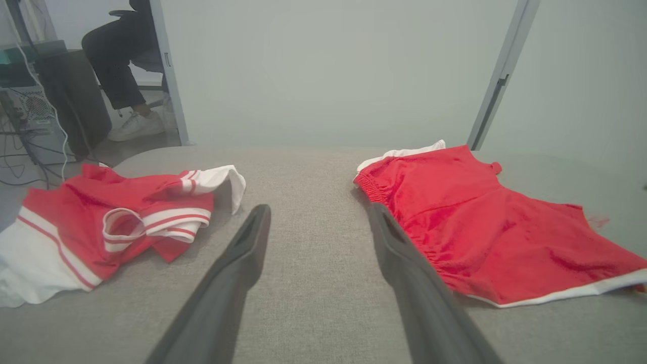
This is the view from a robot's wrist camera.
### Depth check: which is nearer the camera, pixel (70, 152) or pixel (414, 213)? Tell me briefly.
Comparing how far pixel (70, 152) and pixel (414, 213) are from the camera, the nearer is pixel (414, 213).

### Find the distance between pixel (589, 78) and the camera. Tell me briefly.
The estimated depth of pixel (589, 78) from the camera is 791 mm.

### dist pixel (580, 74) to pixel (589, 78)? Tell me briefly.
The segment joining pixel (580, 74) and pixel (589, 78) has a length of 42 mm.

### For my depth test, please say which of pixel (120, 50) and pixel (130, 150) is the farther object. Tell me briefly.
Of the two, pixel (120, 50) and pixel (130, 150), the farther is pixel (130, 150).

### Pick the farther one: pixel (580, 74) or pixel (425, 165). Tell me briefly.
Comparing pixel (425, 165) and pixel (580, 74), the more distant object is pixel (580, 74).

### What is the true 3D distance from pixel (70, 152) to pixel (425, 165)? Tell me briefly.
Between pixel (70, 152) and pixel (425, 165), the distance is 1467 mm.

